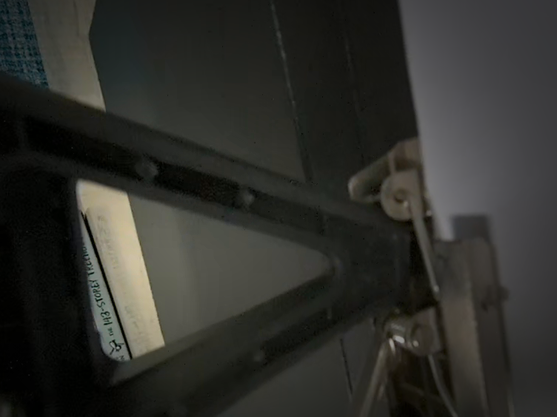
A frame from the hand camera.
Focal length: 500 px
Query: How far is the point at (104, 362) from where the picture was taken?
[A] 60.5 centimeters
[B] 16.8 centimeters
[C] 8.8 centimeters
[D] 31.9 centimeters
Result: C
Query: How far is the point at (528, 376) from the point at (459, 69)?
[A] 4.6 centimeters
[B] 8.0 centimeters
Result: A
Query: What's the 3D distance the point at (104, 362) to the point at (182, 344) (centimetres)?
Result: 1.3 centimeters
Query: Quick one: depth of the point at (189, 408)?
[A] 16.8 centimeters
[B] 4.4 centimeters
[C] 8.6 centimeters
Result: C
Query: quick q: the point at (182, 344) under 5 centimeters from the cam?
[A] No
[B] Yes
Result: A
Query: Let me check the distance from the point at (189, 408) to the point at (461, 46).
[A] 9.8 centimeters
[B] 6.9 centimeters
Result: B
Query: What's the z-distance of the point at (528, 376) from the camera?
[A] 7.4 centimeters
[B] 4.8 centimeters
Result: A
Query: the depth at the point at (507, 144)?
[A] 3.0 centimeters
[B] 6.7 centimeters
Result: B
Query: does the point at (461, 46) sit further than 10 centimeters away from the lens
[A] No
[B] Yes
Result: A
